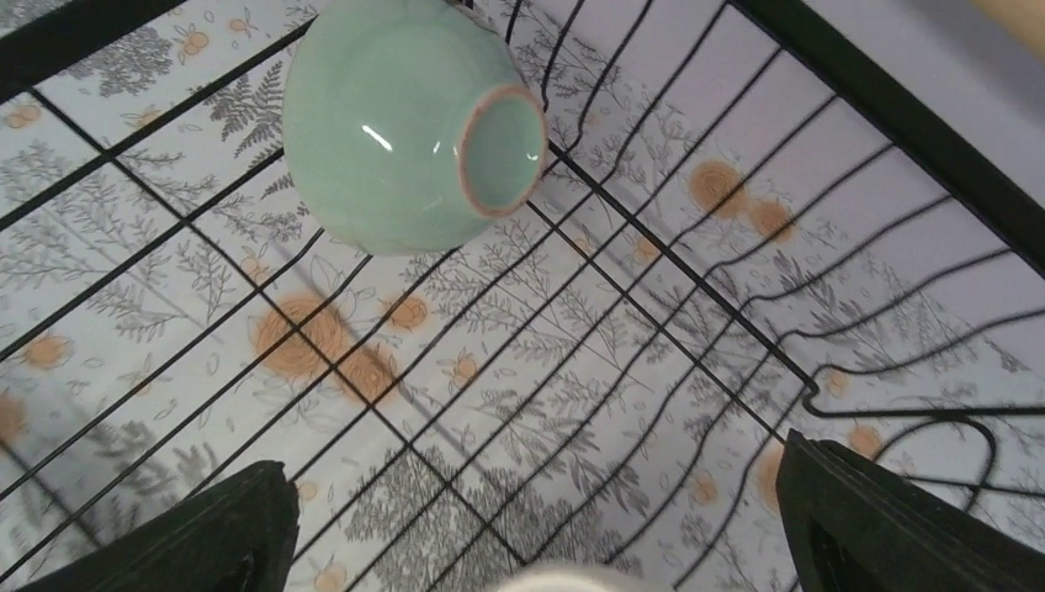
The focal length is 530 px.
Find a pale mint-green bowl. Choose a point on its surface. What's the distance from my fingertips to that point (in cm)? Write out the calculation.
Where the fingertips would meet: at (535, 489), depth ~ 9.5 cm
Pale mint-green bowl: at (415, 132), depth ~ 19.7 cm
Ahead = object depth - fingertip depth = 19.7 - 9.5 = 10.2 cm
Right of the fingertips ~ -4.3 cm
Down from the fingertips ~ -9.7 cm
Total distance = sqrt(ahead**2 + right**2 + down**2) = sqrt(10.2**2 + (-4.3)**2 + (-9.7)**2) = 14.7 cm
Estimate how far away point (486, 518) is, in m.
0.27
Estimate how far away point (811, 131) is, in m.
0.30
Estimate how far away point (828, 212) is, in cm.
34.6
